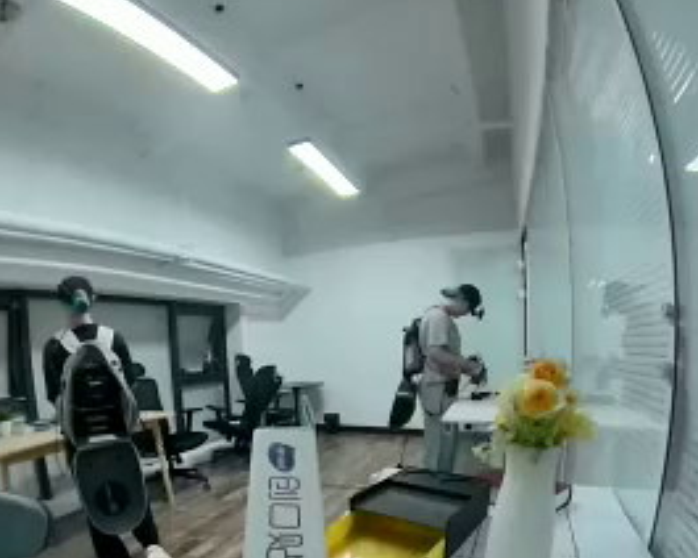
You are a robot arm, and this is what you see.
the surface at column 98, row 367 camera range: 5.5 ft
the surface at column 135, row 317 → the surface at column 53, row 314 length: 3.0 ft
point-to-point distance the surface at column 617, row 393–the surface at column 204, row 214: 13.8 ft
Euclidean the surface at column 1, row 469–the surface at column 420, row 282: 15.2 ft
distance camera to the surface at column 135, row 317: 12.1 ft
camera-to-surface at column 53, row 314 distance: 9.4 ft
